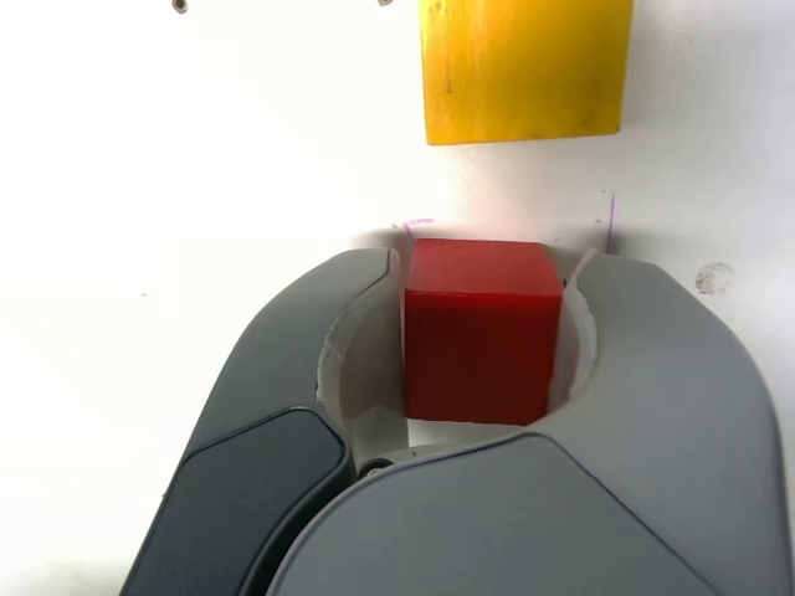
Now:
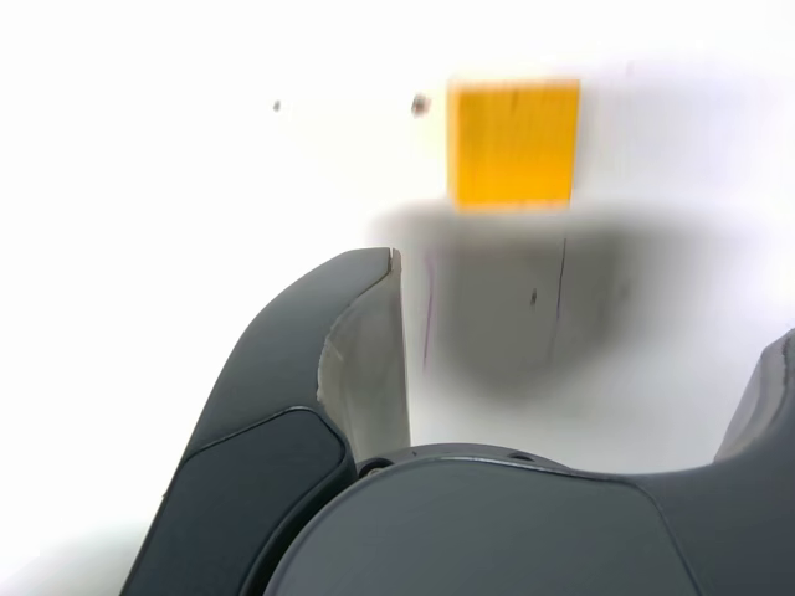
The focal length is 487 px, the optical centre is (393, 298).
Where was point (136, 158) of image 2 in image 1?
[0, 95]
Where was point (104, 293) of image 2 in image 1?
out of view
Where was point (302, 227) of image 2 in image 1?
[231, 192]
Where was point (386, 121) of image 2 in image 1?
[337, 26]
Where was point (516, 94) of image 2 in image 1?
out of view
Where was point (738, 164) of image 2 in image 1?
out of view
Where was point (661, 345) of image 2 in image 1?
[761, 369]
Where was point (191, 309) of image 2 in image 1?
[104, 303]
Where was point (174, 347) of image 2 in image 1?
[90, 349]
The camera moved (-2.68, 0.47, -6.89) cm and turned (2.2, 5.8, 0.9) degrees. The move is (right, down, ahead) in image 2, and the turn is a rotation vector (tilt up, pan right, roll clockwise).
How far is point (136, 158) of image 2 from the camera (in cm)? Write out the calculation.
In image 1: (0, 95)
Lens distortion: small
With the camera's turn undone = (0, 95) rotated by (-2.2, -5.8, -0.9) degrees = (-85, 106)
Parallax in x = -85 - 136 = -221 px
Pixels from centre = -85 - 393 = -478 px
Depth = (focal length * move right - pixels from centre * move ahead) / parallax = (487 * (-2.68) - (-478) * (-6.89)) / (-221) = (-1305.16 - 3293.42) / (-221) = -4598.58 / (-221) = 20.8 cm
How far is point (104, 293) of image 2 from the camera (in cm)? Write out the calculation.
In image 1: out of view, so can't triangulate
Depth: about 23.4 cm
